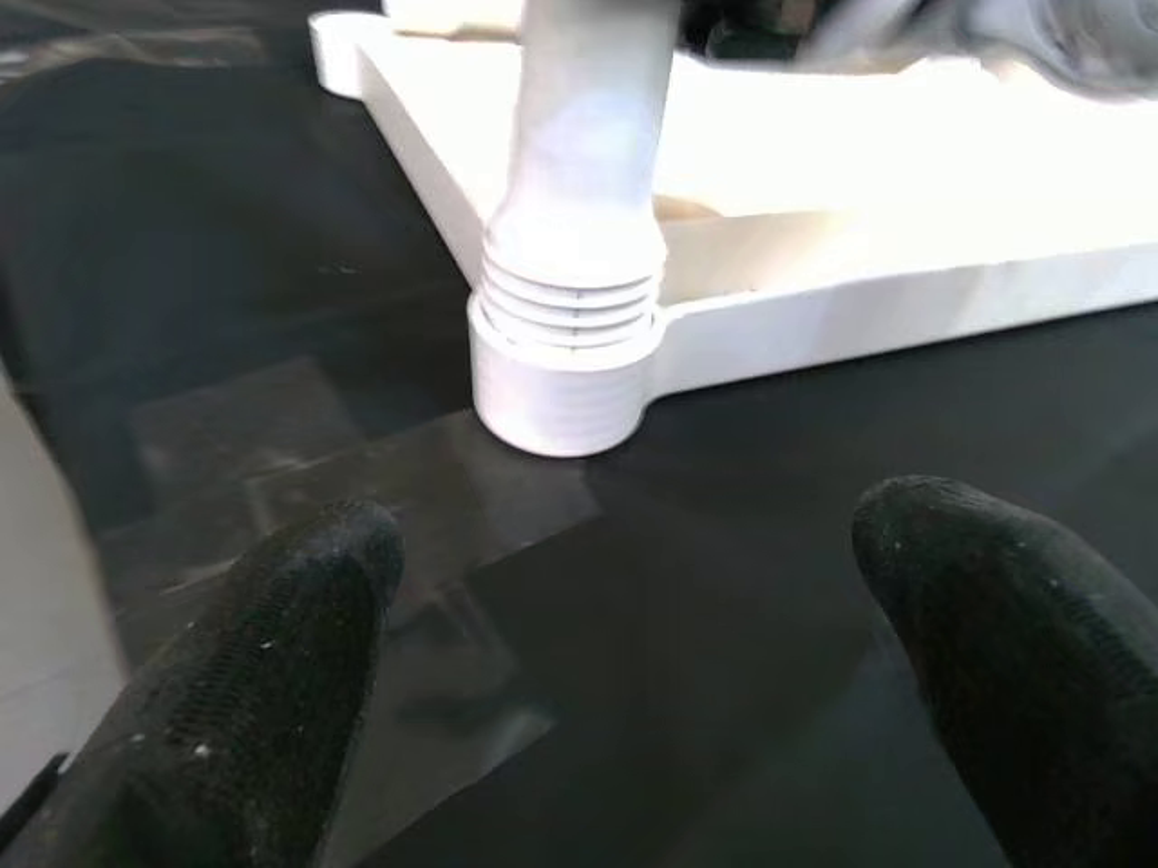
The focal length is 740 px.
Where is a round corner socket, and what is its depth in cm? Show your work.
Pixel: (552, 402)
Edges: (473, 369), (652, 397)
Apparent span = sqrt((652 - 473)^2 + (397 - 369)^2) = 181 px
Physical span ≈ 5.7 cm
Depth = focal length * physical span / apparent span = 740 * 5.7 / 181 = 23.3 cm
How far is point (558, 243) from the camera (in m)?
0.190
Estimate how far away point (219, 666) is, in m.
0.066
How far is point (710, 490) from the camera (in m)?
0.227
